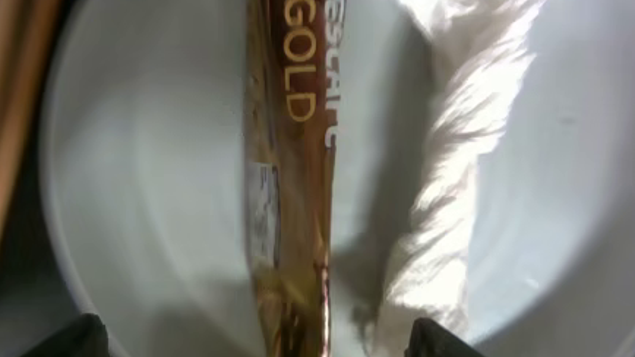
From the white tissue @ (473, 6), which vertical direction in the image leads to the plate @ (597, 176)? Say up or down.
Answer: down
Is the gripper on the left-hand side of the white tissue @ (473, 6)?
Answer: Yes
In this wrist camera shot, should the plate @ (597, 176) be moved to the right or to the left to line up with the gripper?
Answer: left
